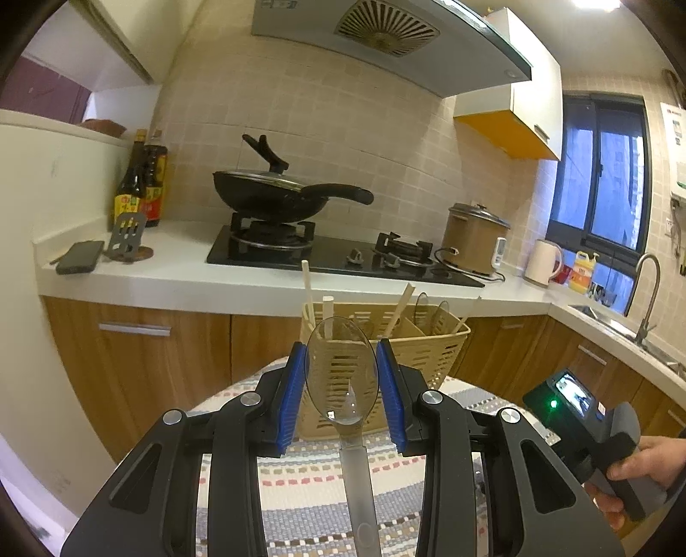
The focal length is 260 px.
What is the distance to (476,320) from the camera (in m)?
0.626

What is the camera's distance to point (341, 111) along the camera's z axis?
843 mm

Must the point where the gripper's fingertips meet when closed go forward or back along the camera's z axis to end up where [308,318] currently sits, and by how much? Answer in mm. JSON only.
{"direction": "forward", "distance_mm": 110}

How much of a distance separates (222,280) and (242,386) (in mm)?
155

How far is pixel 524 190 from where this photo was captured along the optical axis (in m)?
1.159

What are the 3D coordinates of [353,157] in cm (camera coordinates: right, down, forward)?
(4.1, -48.6, 93.1)

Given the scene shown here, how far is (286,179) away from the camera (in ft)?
1.701

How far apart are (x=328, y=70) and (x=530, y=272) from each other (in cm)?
134.9

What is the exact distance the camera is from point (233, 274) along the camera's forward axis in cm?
40.0

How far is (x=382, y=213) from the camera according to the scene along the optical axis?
105.7 cm

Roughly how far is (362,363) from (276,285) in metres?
0.292

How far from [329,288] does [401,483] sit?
0.306 m

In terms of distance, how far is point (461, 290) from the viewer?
60.9 cm

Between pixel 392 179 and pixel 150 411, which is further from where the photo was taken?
pixel 392 179

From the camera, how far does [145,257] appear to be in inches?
14.49

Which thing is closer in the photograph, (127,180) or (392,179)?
(127,180)

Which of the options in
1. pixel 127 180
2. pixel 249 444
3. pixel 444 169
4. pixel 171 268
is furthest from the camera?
pixel 444 169

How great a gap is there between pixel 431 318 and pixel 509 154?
4.752 feet

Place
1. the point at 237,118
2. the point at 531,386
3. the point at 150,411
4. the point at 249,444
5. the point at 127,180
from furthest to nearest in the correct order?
the point at 531,386
the point at 237,118
the point at 127,180
the point at 150,411
the point at 249,444

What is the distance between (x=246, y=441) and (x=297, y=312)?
0.355 metres

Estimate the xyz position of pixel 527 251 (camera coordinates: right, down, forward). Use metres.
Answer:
(1.051, -0.189, 1.227)

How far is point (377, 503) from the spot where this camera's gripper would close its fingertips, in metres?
0.196

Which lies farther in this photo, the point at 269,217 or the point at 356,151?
the point at 356,151

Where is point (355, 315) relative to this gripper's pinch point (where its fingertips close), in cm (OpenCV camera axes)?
(1.5, 0.0, 16.0)

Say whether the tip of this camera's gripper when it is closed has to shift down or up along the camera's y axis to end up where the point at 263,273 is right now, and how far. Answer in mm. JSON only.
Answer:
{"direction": "up", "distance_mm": 53}

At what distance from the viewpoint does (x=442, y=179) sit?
109.8 cm

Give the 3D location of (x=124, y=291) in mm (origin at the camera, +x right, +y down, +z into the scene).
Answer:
(-330, 10, 298)
